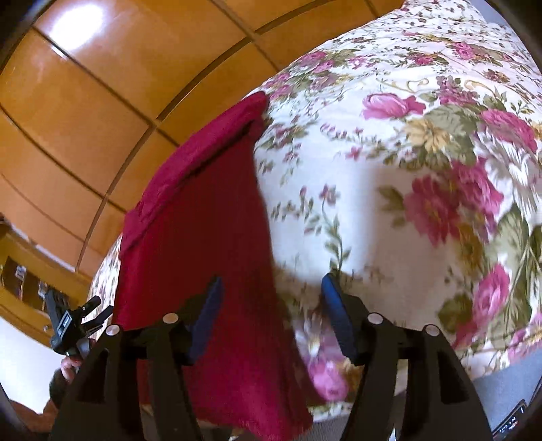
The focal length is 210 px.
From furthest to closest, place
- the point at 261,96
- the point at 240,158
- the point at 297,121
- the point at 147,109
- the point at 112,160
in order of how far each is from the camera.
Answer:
the point at 112,160 > the point at 147,109 > the point at 261,96 > the point at 240,158 > the point at 297,121

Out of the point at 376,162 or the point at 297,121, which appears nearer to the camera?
the point at 376,162

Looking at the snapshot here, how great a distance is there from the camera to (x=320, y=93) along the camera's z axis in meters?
0.247

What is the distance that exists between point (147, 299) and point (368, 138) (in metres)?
0.310

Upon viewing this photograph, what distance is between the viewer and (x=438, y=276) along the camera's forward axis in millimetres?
80

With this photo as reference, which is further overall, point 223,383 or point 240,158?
point 240,158

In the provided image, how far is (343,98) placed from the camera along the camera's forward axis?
20.0 centimetres

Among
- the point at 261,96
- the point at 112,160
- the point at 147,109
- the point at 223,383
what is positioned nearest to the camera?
the point at 223,383

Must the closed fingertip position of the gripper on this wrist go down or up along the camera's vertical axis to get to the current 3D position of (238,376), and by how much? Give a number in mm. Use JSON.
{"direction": "down", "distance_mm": 64}

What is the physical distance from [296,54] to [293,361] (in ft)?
2.123

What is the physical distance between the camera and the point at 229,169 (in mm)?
260

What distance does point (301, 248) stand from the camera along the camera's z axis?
0.136 m

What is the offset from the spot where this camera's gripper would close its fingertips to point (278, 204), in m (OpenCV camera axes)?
(0.005, -0.055, 0.042)

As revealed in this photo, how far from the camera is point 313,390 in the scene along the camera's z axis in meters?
0.100

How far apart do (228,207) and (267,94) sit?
0.289 meters

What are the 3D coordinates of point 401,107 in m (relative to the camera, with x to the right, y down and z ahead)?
(0.122, -0.112, 0.142)

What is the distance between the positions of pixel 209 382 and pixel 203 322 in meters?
0.082

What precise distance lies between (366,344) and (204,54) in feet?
2.079

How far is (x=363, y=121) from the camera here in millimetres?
160

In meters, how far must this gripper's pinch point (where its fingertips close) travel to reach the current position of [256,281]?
0.020

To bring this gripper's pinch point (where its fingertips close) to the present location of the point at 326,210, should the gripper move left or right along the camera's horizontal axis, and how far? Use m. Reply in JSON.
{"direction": "right", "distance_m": 0.037}

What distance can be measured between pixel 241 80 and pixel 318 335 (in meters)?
0.600

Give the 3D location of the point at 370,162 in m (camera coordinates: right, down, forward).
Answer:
(0.073, -0.047, 0.135)

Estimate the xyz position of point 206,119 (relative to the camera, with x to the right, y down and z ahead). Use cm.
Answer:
(-18.8, -31.7, 53.3)

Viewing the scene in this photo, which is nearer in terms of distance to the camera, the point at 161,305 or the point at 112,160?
the point at 161,305

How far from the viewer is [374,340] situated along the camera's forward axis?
63mm

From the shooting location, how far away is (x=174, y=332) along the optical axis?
6.9 centimetres
